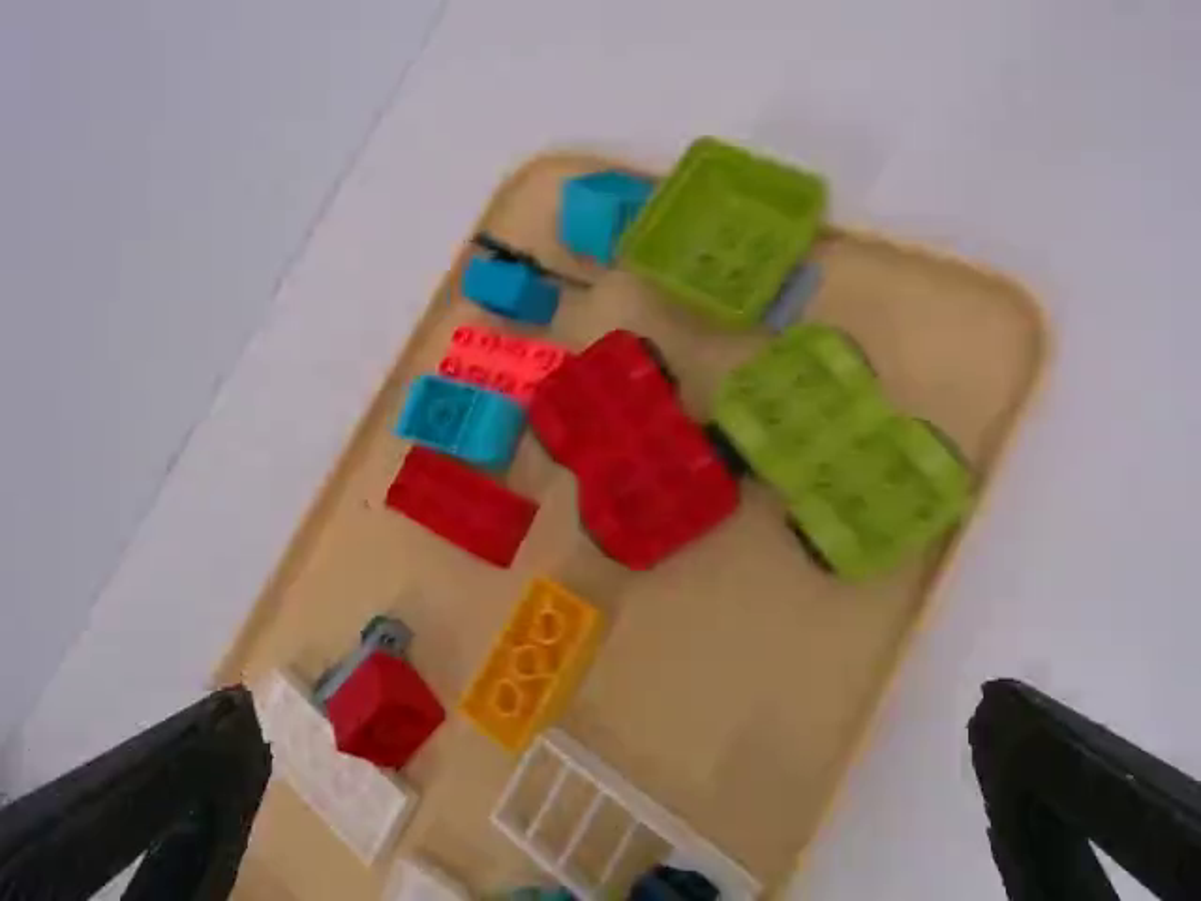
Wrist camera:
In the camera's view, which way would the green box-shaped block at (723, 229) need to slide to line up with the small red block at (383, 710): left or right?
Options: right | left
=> left
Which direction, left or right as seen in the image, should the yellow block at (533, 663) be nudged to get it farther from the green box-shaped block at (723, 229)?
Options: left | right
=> left
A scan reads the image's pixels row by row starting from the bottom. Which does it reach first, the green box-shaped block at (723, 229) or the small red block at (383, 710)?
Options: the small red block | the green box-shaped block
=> the small red block
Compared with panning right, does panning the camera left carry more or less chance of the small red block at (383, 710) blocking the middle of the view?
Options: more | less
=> more
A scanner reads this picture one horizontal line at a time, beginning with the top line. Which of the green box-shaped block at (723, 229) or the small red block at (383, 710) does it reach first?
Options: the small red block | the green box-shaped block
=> the green box-shaped block
